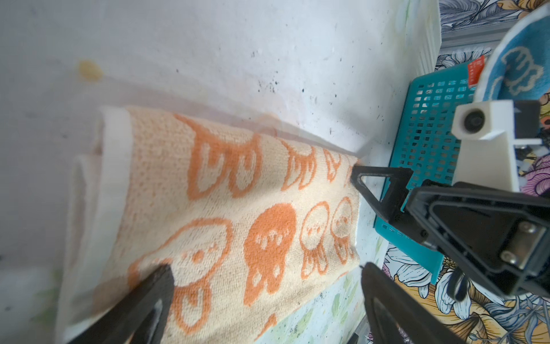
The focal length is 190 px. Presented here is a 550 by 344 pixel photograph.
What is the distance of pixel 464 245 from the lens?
0.426ft

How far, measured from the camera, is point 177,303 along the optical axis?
94 mm

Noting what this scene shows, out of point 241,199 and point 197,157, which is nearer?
point 197,157

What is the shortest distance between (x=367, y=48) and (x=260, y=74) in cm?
15.5

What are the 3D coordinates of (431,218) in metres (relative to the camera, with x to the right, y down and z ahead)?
(0.113, 0.034, 0.134)

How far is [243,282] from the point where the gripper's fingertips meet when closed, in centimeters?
3.5

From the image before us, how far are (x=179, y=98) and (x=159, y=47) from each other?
1.9cm

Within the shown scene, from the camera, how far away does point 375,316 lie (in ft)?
0.28

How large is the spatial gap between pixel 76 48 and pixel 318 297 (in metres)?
0.30

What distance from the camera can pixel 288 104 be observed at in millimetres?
135

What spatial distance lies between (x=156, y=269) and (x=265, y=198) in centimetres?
6.3

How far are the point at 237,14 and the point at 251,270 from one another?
0.447 ft

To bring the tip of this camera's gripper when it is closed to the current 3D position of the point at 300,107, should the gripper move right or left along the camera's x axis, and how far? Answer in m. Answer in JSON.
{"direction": "right", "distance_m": 0.025}

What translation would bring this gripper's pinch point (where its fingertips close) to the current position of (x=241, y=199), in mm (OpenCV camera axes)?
(-14, -34, 10)

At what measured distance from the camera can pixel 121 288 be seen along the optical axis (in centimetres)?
7.4

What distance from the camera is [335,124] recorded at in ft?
0.61

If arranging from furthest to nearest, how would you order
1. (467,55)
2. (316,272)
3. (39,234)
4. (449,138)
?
(467,55)
(449,138)
(316,272)
(39,234)

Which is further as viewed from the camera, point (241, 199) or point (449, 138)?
point (449, 138)

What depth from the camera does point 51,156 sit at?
0.206ft

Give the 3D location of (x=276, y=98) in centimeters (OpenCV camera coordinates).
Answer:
(0.5, -4.1, 12.6)

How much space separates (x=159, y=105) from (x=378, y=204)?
245 mm

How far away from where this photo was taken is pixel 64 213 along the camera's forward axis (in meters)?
0.07

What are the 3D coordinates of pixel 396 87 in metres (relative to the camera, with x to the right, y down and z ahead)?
(0.205, -0.116, 0.307)

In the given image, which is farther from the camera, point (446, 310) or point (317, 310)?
point (446, 310)

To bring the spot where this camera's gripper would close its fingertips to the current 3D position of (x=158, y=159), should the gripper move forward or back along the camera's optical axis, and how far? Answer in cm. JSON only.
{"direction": "back", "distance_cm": 2.6}

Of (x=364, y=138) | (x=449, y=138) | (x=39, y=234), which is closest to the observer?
(x=39, y=234)

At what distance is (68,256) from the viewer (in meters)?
0.07
